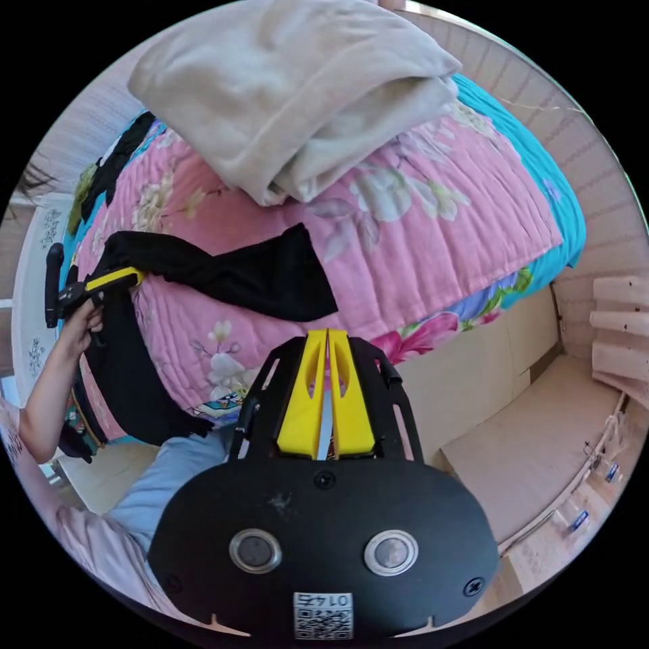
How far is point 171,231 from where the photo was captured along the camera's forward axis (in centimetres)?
27.2

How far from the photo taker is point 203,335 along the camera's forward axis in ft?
0.901

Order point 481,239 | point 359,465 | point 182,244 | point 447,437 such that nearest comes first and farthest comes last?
point 359,465 < point 481,239 < point 182,244 < point 447,437

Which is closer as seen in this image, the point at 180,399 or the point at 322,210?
the point at 322,210

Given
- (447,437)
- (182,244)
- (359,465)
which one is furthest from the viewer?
(447,437)

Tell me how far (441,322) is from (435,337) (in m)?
0.030

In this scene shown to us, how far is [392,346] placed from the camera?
0.276 meters

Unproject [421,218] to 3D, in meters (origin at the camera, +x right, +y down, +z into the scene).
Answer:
(0.136, -0.161, 0.221)

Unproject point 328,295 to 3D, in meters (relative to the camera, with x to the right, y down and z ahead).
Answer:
(0.003, -0.049, 0.250)

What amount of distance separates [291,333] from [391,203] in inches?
9.33

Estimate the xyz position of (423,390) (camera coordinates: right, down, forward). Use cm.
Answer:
(49.1, 29.5, 85.4)

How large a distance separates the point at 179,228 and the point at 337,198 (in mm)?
301

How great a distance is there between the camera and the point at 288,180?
146mm

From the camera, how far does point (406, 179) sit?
21.7 centimetres

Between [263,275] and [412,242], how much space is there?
21.4 centimetres

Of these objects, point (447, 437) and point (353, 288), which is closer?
point (353, 288)

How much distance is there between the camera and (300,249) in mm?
245

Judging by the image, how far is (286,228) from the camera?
0.805 ft

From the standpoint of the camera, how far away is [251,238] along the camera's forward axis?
0.252 metres

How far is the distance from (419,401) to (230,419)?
0.862 metres

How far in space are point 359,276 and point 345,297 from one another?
0.114ft

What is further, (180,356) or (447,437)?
(447,437)

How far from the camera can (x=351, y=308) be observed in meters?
0.252
